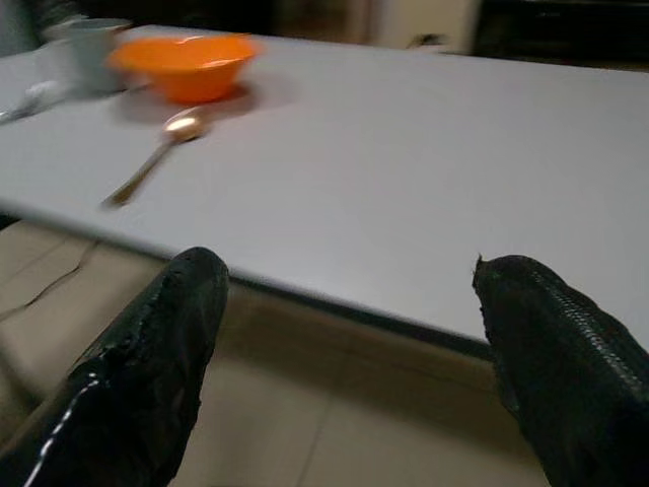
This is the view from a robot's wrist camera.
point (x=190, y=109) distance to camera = 0.480 meters
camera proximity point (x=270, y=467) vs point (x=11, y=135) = Point (x=11, y=135)
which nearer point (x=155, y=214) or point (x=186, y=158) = Point (x=155, y=214)
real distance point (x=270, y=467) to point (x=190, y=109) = 0.680 meters
